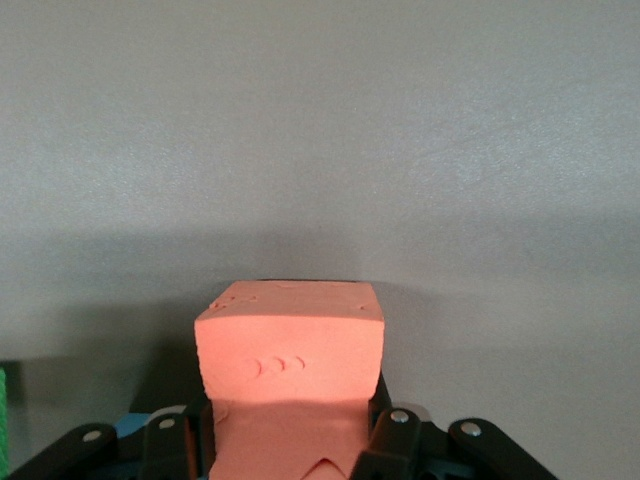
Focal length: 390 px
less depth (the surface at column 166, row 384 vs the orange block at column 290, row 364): orange block at column 290, row 364
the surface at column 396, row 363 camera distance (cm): 19
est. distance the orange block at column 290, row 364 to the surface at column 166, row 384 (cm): 11
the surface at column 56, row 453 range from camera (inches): 4
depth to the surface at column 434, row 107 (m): 0.18
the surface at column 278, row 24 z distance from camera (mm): 180
